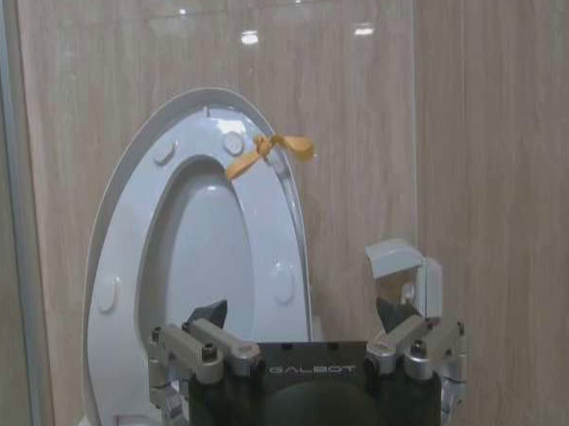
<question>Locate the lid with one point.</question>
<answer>x=206, y=257</answer>
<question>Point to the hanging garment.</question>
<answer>Not visible.</answer>
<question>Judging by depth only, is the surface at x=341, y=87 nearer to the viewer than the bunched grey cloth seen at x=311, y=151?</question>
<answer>Not in this picture.</answer>
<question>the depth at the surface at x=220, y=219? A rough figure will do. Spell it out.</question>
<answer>Fifty-nine centimetres.</answer>
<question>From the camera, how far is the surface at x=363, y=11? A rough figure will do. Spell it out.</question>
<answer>Eighty-two centimetres.</answer>
